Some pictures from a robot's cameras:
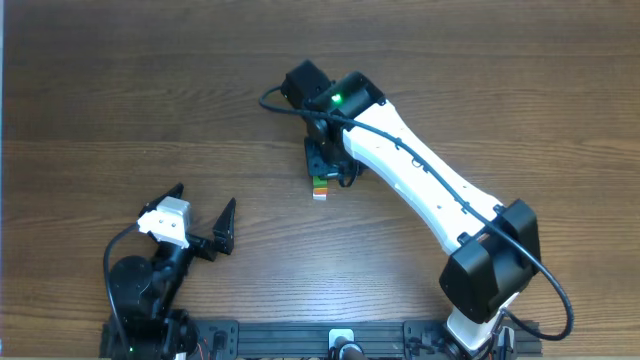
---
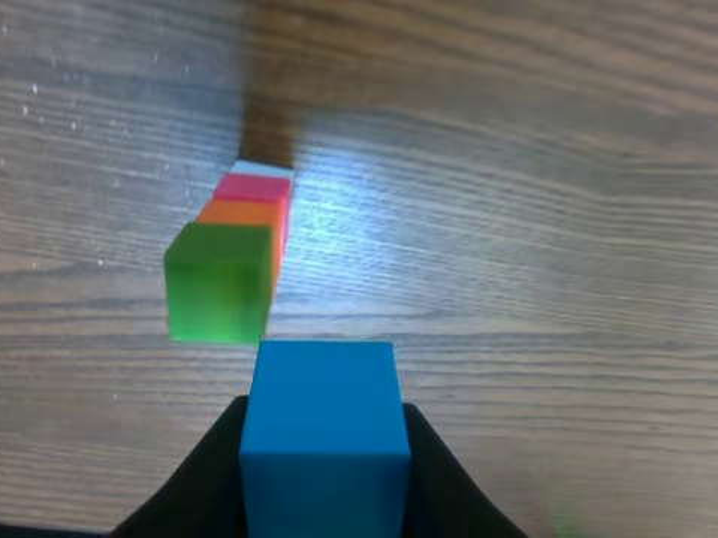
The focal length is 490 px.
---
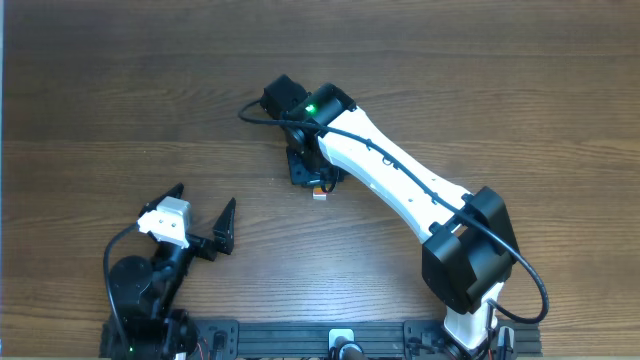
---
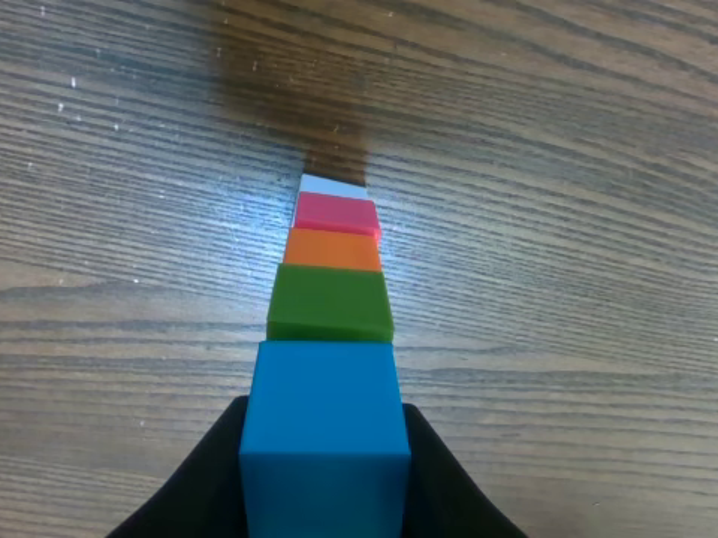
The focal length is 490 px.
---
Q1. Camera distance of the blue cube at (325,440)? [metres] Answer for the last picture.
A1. 0.07

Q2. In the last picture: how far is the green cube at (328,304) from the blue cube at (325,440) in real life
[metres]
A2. 0.03

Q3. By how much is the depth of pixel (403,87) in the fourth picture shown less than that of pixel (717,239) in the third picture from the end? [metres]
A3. 0.07

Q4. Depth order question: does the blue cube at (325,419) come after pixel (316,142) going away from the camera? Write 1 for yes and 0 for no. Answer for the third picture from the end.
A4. 0

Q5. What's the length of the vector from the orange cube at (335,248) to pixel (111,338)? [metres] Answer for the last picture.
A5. 0.15

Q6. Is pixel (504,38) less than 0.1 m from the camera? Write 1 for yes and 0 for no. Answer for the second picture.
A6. 0

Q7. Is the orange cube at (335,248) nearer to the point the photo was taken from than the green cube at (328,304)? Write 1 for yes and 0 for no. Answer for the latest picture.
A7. 0

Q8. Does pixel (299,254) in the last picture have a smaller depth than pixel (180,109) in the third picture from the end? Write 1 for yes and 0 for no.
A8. 1

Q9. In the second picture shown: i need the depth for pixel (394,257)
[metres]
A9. 0.24

